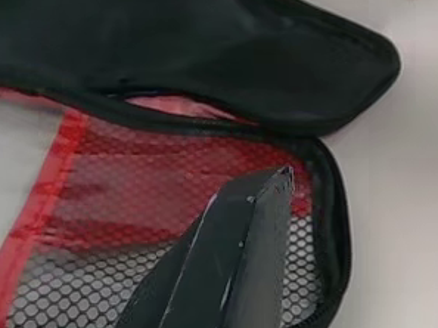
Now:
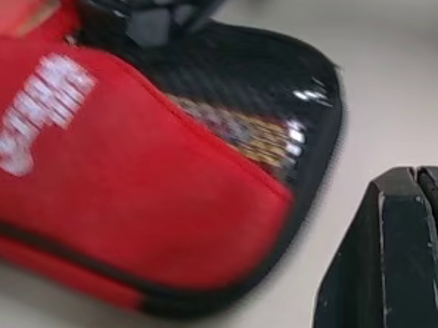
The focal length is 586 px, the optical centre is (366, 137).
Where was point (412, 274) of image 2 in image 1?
on the gripper
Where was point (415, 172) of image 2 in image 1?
on the gripper
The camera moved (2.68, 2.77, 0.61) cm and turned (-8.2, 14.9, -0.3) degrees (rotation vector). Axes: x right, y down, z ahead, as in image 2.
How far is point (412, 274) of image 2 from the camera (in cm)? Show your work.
Match in image 1: it moves with the camera, so can't triangulate
Depth ≈ 6.6 cm
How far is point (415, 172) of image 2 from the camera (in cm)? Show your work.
Match in image 1: it moves with the camera, so can't triangulate
Depth ≈ 9.3 cm
